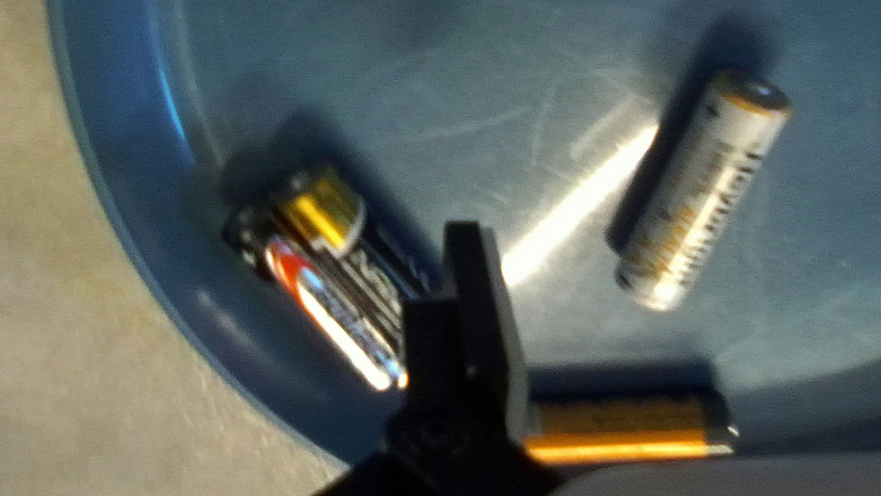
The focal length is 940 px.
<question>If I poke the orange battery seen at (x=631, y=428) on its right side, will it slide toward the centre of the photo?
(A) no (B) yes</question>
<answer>B</answer>
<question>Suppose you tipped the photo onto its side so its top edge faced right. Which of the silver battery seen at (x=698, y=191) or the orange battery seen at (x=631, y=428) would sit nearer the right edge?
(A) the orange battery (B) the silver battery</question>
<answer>B</answer>
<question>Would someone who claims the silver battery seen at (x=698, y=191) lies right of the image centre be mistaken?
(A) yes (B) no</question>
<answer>B</answer>
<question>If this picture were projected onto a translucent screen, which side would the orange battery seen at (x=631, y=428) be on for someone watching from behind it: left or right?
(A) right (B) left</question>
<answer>B</answer>
